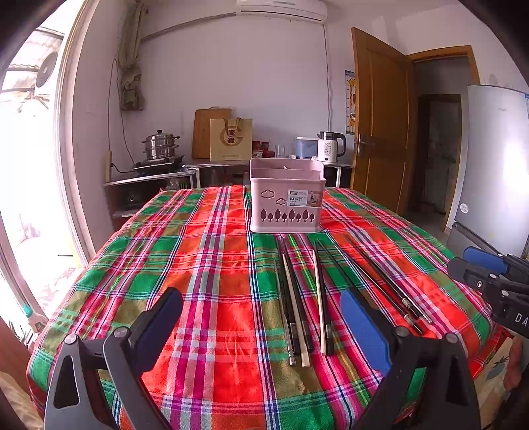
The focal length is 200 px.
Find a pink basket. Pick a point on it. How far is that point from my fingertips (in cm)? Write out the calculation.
Where the fingertips would meet: pixel (261, 284), depth ~ 13.1 cm
Pink basket: pixel (287, 187), depth ~ 37.3 cm
Forward = object depth - fingertip depth = 37.3 - 13.1 = 24.2 cm
Right of the fingertips ~ 4.8 cm
Down from the fingertips ~ -11.7 cm
Straight-line distance = sqrt(forward**2 + right**2 + down**2) = sqrt(24.2**2 + 4.8**2 + (-11.7)**2) = 27.3 cm
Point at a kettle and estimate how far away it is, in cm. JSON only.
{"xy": [327, 144], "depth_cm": 127.1}
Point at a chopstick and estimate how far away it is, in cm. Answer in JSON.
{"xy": [280, 288], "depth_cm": 25.7}
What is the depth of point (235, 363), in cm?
16.1
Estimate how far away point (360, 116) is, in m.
1.202
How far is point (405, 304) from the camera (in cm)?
21.2
